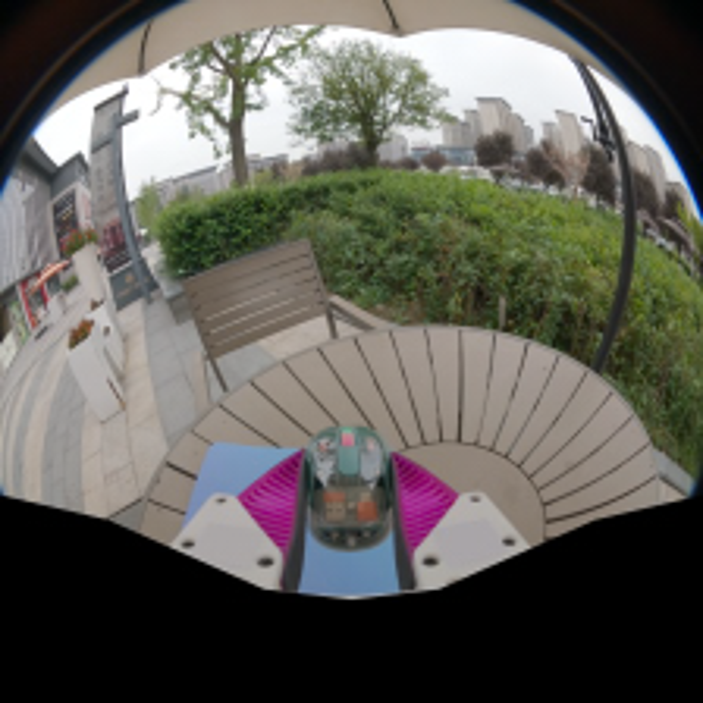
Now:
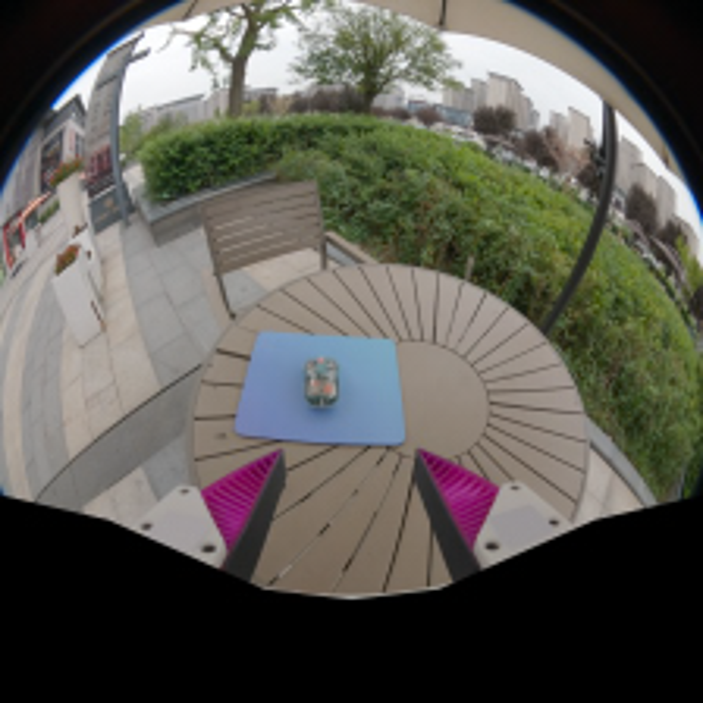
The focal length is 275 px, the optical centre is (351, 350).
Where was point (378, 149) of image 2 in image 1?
[386, 199]
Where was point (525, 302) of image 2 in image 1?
[567, 335]
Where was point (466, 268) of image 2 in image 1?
[499, 312]
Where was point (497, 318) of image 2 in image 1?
[548, 377]
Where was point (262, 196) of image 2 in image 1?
[249, 265]
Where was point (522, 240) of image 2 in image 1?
[552, 263]
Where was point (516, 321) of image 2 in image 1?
[572, 374]
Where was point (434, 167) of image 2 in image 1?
[446, 207]
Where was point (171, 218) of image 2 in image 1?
[187, 295]
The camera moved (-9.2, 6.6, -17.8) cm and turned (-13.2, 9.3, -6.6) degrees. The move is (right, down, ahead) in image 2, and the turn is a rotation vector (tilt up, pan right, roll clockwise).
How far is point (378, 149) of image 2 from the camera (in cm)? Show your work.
In image 1: (386, 199)
Lens distortion: too large to triangulate
Estimated depth ~ 242.4 cm
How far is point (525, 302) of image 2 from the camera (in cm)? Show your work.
In image 1: (567, 335)
Lens distortion: too large to triangulate
Estimated depth ~ 153.6 cm
